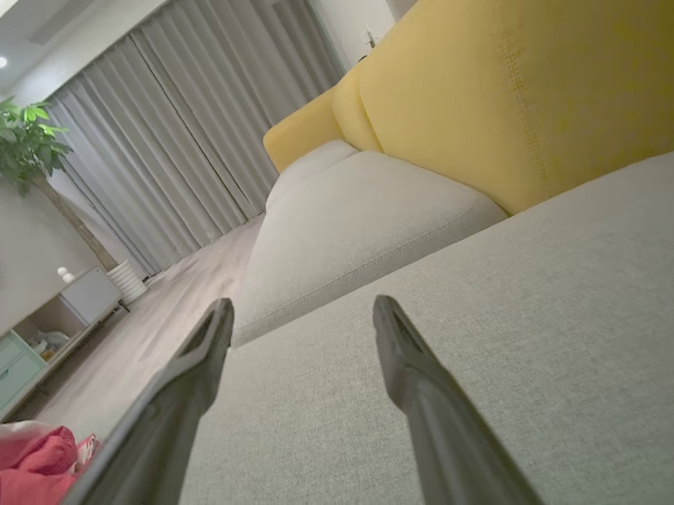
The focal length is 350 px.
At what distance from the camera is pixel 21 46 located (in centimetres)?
274.7

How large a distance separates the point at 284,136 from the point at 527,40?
2.559 meters

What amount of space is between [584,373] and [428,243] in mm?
396

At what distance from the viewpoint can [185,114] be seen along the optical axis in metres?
3.371

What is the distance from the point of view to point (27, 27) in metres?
2.608

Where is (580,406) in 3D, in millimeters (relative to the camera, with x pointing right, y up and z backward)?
(136, -86, -199)

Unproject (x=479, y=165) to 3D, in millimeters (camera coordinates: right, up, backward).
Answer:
(252, 153, -660)

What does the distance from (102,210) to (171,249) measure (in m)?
0.835

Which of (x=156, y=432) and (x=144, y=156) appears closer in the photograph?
(x=156, y=432)

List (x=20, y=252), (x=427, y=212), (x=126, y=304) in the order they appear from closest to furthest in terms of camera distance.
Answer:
(x=427, y=212) → (x=20, y=252) → (x=126, y=304)

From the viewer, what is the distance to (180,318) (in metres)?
1.990

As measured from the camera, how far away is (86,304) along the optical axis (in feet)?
7.925

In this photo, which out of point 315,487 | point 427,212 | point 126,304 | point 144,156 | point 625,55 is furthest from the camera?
point 144,156

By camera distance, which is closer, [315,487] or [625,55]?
[315,487]

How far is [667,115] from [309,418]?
2.018 feet

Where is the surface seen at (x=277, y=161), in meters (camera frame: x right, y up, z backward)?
(-0.508, 0.770, -2.985)

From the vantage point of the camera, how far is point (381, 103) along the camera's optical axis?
1.186 m

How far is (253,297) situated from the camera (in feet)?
2.246

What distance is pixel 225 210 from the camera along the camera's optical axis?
12.166 ft

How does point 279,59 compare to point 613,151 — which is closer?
point 613,151

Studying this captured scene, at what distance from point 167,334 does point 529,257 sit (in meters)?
1.953

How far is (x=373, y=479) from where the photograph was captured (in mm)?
209

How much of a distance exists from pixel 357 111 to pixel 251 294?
1.186m
